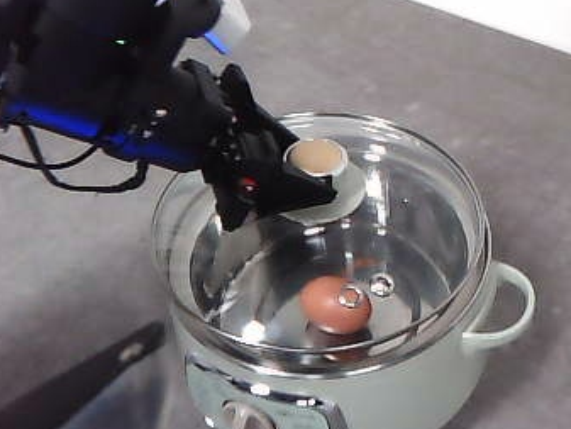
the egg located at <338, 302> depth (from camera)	0.579 m
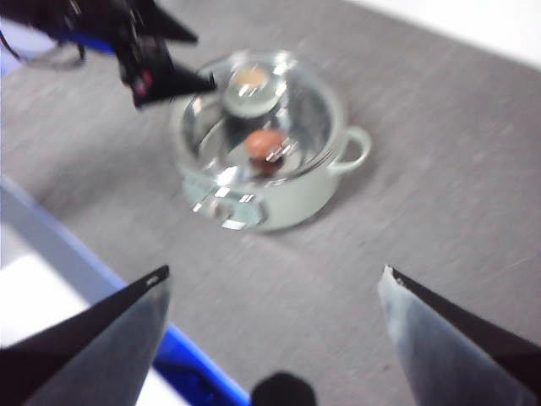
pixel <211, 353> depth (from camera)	0.475 m
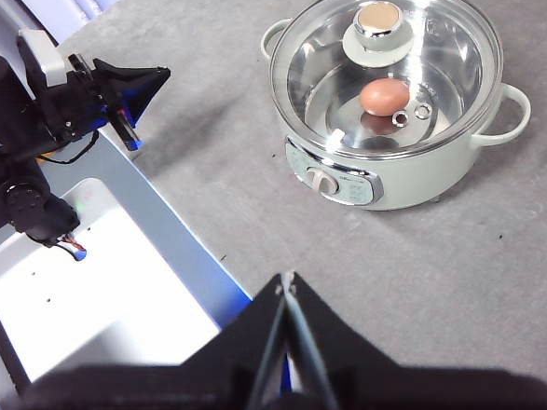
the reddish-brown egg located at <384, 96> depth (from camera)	0.475 m
